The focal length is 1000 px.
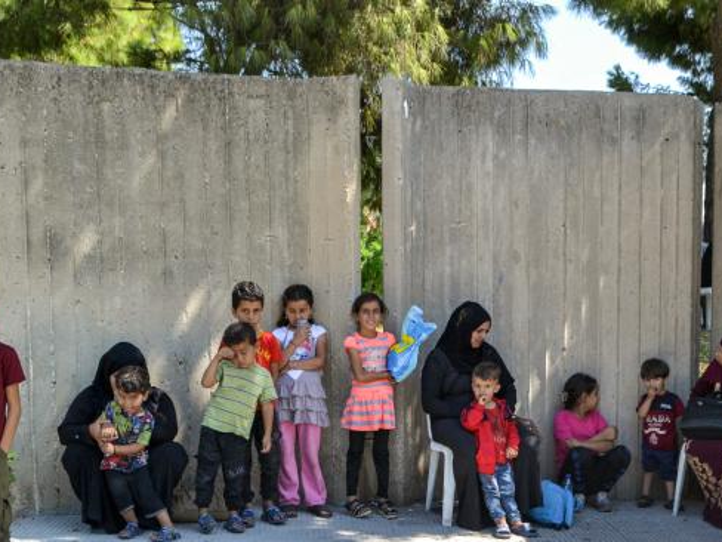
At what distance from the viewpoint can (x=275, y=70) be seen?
942 cm

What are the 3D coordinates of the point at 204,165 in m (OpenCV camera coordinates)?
(-0.88, -0.60, 5.69)

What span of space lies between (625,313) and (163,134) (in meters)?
2.96

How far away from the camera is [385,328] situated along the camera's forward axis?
585 centimetres

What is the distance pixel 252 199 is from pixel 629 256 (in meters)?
2.33

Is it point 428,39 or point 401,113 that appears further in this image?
point 428,39

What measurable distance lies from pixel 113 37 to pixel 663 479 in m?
7.12

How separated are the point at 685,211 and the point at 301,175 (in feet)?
7.85

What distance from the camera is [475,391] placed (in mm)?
5395

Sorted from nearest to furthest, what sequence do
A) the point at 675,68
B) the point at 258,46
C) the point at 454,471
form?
the point at 454,471 → the point at 258,46 → the point at 675,68

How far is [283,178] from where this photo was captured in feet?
18.9

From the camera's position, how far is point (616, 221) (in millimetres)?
6069

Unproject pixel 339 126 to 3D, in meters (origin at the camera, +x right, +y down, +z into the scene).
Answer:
(-0.12, -0.83, 5.76)

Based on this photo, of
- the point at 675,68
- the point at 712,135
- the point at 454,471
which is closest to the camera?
the point at 454,471

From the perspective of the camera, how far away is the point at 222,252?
5719 mm

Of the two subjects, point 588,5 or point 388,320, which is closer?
point 388,320

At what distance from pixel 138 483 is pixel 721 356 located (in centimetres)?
332

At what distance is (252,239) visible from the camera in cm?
574

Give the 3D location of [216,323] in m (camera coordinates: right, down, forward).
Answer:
(-0.82, 0.30, 5.73)

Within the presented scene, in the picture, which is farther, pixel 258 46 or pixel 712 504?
pixel 258 46

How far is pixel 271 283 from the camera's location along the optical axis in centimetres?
577

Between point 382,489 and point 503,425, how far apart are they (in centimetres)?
82

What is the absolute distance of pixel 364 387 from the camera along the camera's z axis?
5608 mm
